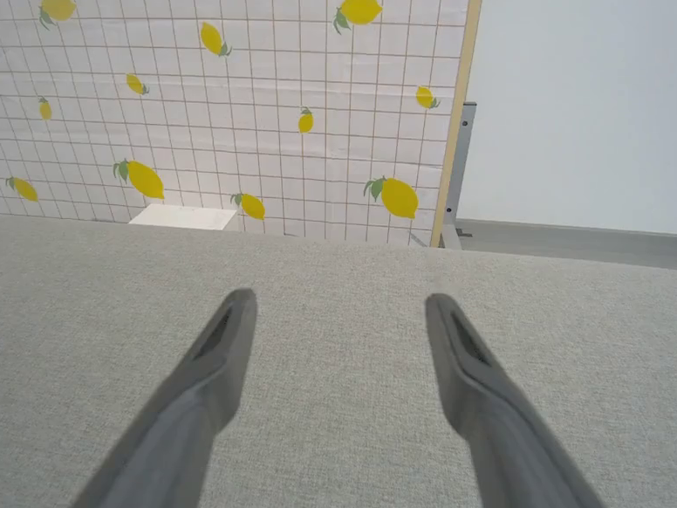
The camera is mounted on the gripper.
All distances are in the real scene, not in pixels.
distance pixel x=193, y=234 to pixel x=566, y=379 ... 351 mm
line length pixel x=527, y=439 to pixel x=543, y=56 ... 967 mm
pixel x=589, y=409 to pixel x=419, y=155 straight line ... 620 mm
pixel x=193, y=234 depth ... 435 mm
